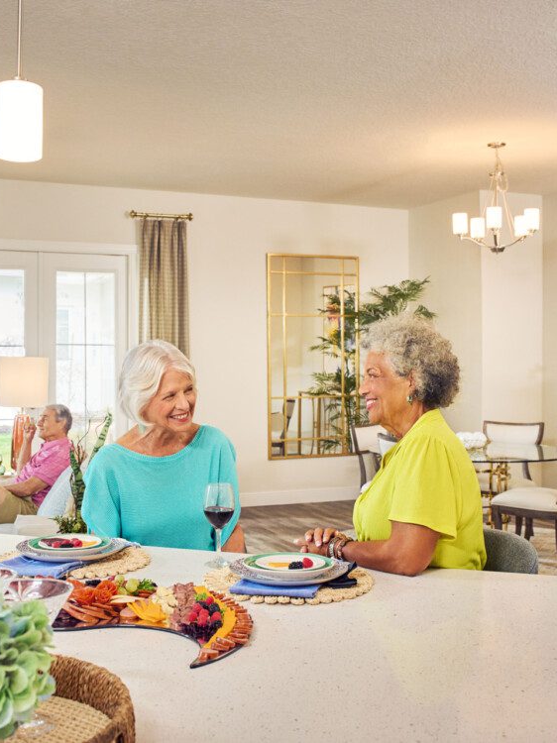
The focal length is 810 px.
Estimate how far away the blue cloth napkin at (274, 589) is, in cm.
155.6
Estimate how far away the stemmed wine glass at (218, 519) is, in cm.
183.5
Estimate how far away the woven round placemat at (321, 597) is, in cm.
159.6
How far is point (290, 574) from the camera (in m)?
1.59
